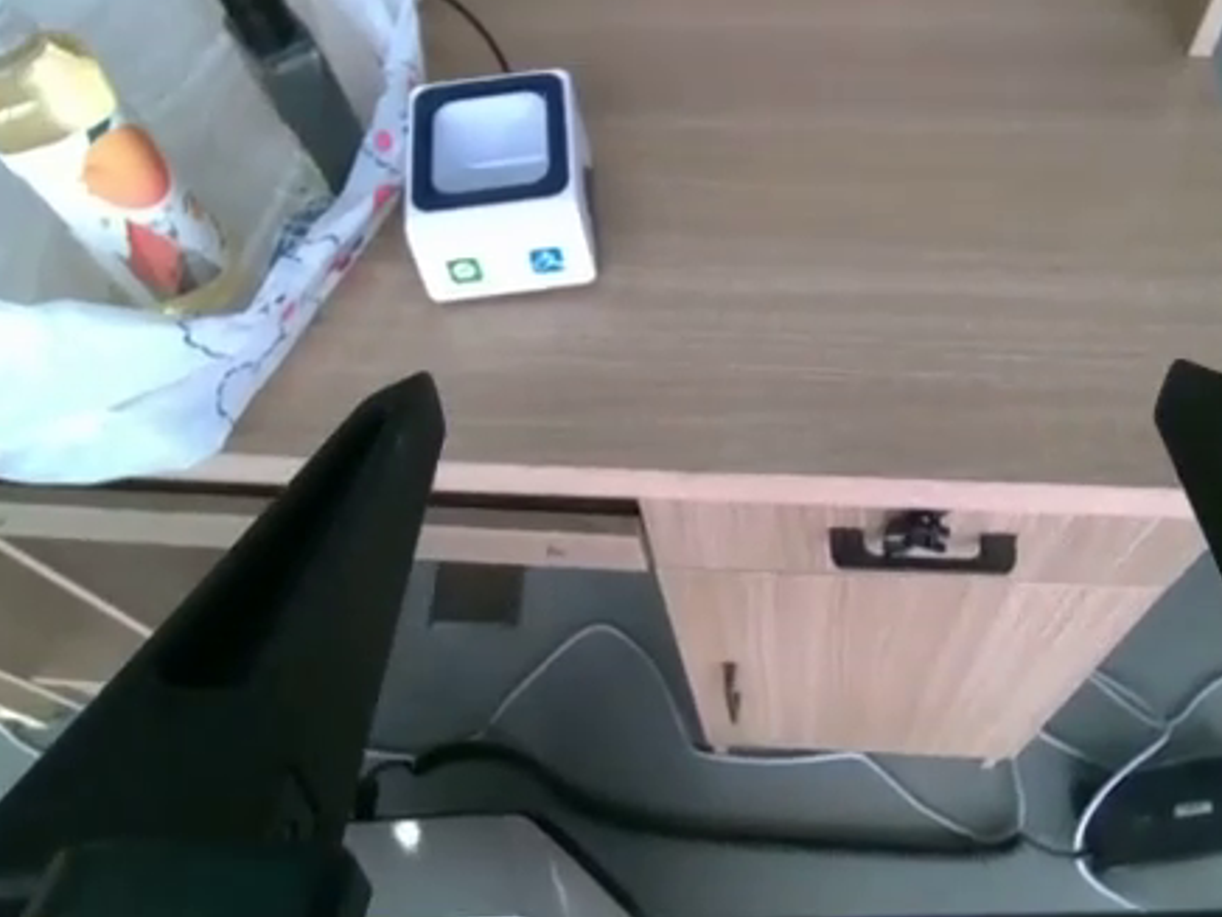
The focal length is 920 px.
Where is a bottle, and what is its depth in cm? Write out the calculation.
Position in the image: (43, 110)
Opposite edges: (29, 183), (128, 109)
Apparent size = √((128 - 29)² + (183 - 109)²) = 124 px
Actual size ≈ 6.1 cm
Depth = focal length × actual size / apparent size = 920 × 6.1 / 124 = 45.3 cm
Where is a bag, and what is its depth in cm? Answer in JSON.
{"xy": [57, 391], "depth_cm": 44.3}
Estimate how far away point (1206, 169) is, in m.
0.56
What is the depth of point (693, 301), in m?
0.53
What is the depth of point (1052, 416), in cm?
47.5
